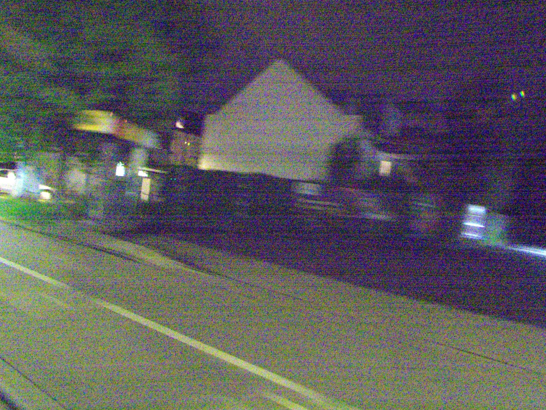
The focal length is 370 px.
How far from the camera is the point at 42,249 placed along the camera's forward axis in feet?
22.9

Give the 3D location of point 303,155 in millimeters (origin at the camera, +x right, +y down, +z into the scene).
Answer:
(1635, -2501, 19293)

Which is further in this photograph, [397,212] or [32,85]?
[397,212]

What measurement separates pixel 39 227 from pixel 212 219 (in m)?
5.34

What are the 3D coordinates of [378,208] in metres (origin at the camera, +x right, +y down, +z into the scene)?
(3.87, 0.13, 13.29)

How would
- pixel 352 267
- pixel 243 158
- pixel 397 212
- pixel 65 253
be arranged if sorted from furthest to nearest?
pixel 243 158
pixel 397 212
pixel 352 267
pixel 65 253

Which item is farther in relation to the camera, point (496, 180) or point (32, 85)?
point (496, 180)

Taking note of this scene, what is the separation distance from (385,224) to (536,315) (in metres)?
8.19

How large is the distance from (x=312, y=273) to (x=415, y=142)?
1545 cm

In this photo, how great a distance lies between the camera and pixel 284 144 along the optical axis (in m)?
20.0

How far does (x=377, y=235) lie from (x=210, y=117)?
13.8m

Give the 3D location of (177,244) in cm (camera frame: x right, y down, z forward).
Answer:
(-225, 89, 886)

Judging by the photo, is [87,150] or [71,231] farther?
[87,150]

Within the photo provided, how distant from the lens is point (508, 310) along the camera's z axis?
19.3 feet

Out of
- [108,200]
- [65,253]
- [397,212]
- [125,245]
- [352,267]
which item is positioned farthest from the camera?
[397,212]

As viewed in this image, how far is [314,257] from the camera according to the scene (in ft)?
29.2

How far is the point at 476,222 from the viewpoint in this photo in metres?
15.5

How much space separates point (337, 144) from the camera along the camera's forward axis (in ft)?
59.5

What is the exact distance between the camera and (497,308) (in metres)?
5.94

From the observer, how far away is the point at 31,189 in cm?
1495

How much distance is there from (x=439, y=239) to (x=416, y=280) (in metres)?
8.50

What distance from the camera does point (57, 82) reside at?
10.0 m

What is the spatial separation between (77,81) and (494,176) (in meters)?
22.8
